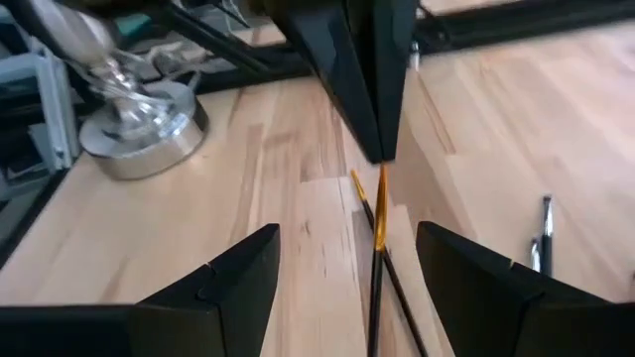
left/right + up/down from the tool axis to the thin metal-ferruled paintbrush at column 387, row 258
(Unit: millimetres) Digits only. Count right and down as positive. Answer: [34, 79]
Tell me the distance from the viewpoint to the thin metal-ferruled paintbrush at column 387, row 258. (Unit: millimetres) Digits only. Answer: 230
